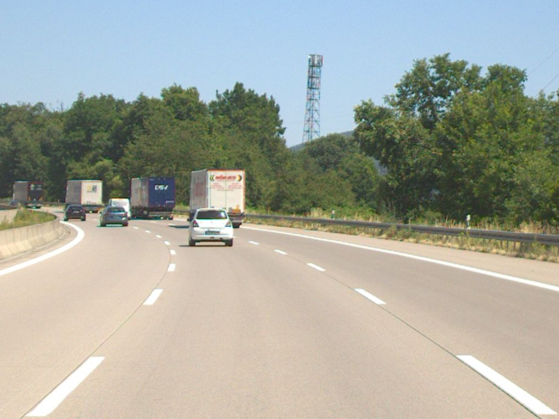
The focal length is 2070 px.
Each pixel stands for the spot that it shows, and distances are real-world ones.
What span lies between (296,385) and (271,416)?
8.74ft

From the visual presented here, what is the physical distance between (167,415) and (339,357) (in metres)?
5.74

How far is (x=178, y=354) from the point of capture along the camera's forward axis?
70.9ft

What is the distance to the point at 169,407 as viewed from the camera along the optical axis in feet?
52.1

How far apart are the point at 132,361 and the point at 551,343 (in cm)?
536

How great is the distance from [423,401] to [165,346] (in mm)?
6724

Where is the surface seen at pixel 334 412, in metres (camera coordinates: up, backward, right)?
(-1.51, -15.46, 0.41)

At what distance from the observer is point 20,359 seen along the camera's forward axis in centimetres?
2057

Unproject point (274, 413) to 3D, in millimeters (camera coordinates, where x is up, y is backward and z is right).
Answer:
(-1514, -15467, -35)

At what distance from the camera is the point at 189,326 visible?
26466 mm

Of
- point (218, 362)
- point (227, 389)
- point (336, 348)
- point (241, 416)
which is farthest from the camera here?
point (336, 348)

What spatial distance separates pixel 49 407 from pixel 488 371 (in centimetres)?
500

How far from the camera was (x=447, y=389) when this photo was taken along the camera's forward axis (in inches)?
687

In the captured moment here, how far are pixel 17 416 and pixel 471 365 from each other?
597cm

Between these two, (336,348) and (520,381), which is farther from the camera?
(336,348)

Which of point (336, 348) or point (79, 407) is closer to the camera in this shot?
point (79, 407)

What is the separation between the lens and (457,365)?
1985 centimetres

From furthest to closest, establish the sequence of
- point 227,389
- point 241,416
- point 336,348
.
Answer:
point 336,348, point 227,389, point 241,416

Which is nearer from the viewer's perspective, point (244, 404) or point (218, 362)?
point (244, 404)

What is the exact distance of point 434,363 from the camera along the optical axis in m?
20.1

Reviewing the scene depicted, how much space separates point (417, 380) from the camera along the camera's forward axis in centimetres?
1820

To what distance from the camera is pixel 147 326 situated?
87.1ft

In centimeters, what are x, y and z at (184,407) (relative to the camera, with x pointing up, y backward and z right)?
(-151, -1585, -73)
